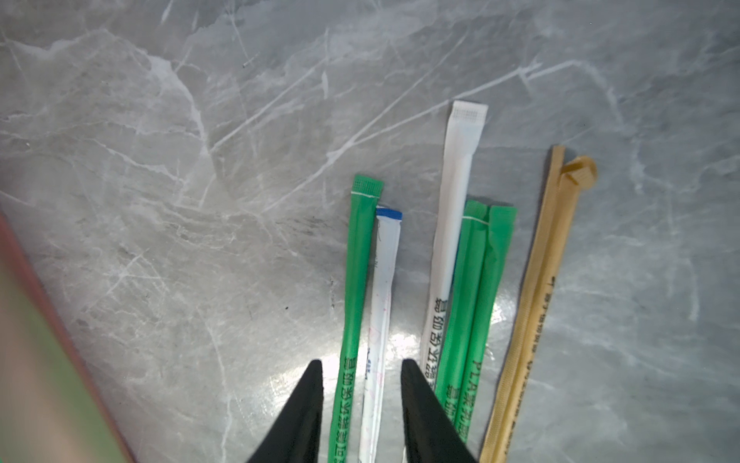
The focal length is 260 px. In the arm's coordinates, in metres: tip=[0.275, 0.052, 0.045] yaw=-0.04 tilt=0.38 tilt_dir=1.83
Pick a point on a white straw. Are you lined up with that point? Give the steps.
White straw: pixel (389, 217)
Going straight down, the gripper lands at: (372, 328)
Gap right in the picture ≈ 0.007 m
Gap up in the picture ≈ 0.052 m
Picture right, in the arm's axes = (cos(yaw), sin(yaw)) = (cos(-0.04), sin(-0.04)) = (0.999, -0.040)
Picture up, in the arm's axes = (-sin(yaw), cos(yaw)) = (0.040, 0.999)
Move = gap right × picture right + gap up × picture up = 0.007 × (0.999, -0.040) + 0.052 × (0.040, 0.999) = (0.009, 0.052) m
Goal = tip + move = (0.275, 0.052) + (0.009, 0.052) = (0.284, 0.104) m
Distance to move = √(0.009² + 0.052²) = 0.053 m
Lined up (within 0.02 m)? 0.053 ≥ 0.02, so no
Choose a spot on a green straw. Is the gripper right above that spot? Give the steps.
Green straw: pixel (368, 187)
Going straight down, the gripper lands at: (372, 328)
Gap right in the picture ≈ -0.003 m
Gap up in the picture ≈ 0.066 m
Picture right, in the arm's axes = (cos(yaw), sin(yaw)) = (cos(-0.04), sin(-0.04)) = (0.999, -0.040)
Picture up, in the arm's axes = (-sin(yaw), cos(yaw)) = (0.040, 0.999)
Move = gap right × picture right + gap up × picture up = -0.003 × (0.999, -0.040) + 0.066 × (0.040, 0.999) = (0.000, 0.066) m
Goal = tip + move = (0.275, 0.052) + (0.000, 0.066) = (0.275, 0.118) m
Distance to move = √(0.000² + 0.066²) = 0.066 m
Lined up (within 0.02 m)? 0.066 ≥ 0.02, so no
